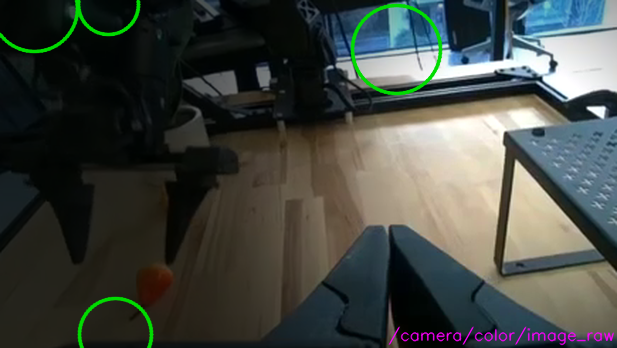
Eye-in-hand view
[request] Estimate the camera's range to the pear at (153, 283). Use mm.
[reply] 426 millimetres
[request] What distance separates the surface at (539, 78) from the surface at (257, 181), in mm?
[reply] 492 millimetres
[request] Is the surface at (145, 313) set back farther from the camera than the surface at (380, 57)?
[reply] no
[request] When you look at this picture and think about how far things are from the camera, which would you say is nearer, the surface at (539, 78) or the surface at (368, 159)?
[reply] the surface at (368, 159)
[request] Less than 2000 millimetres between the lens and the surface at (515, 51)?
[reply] no
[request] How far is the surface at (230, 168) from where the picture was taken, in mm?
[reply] 393 millimetres
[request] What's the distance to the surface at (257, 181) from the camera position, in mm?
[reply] 601 millimetres
